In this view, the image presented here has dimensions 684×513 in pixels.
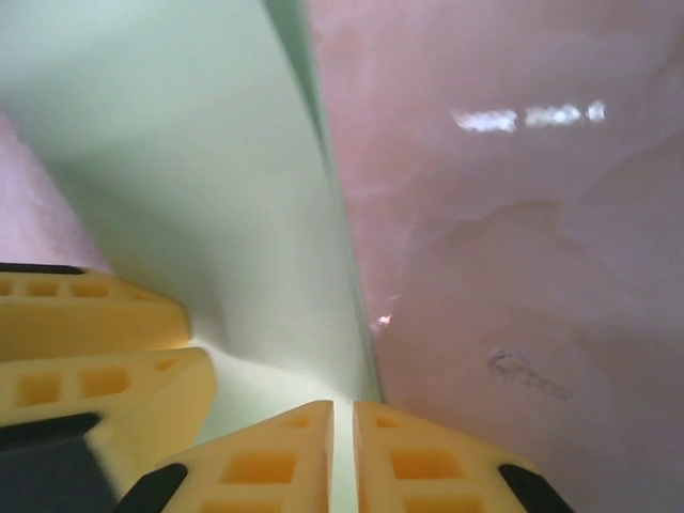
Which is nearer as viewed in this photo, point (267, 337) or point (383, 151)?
point (383, 151)

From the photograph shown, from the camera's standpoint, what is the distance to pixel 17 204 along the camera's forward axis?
0.604 ft

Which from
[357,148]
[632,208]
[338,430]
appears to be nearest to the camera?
[632,208]

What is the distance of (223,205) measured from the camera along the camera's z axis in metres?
0.102

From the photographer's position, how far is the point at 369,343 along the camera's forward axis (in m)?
0.090

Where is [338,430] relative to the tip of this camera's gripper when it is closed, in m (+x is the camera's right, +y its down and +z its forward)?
(-0.002, 0.008, 0.014)

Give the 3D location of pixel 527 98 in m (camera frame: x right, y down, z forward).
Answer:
(0.026, -0.022, 0.058)

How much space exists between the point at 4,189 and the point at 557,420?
0.229 meters

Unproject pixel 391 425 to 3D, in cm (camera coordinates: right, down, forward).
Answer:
(0.9, 3.1, 7.9)

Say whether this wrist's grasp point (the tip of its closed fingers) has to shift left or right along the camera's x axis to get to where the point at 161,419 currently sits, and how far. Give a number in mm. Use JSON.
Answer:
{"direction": "left", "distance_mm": 40}

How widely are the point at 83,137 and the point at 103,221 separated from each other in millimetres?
28

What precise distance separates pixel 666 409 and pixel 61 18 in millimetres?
163

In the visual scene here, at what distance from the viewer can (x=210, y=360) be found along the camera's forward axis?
0.379 feet

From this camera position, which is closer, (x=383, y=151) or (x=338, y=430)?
(x=383, y=151)

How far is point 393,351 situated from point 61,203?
0.142 metres

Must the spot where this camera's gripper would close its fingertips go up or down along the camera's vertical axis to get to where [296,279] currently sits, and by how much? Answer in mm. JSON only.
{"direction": "up", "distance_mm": 31}

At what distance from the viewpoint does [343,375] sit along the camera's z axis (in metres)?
0.098

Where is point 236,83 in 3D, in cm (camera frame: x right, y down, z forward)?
(-2.2, -3.7, 8.6)

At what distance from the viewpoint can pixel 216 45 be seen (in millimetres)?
86

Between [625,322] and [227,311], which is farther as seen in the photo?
[227,311]

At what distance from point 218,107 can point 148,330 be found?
0.067 m

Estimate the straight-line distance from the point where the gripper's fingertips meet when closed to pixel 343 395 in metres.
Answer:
0.008

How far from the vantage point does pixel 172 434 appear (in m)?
0.096

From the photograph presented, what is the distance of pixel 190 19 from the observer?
87 mm

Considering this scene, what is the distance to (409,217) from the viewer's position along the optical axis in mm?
75

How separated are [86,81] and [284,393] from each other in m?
0.105

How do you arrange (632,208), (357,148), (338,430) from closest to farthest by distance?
(632,208)
(357,148)
(338,430)
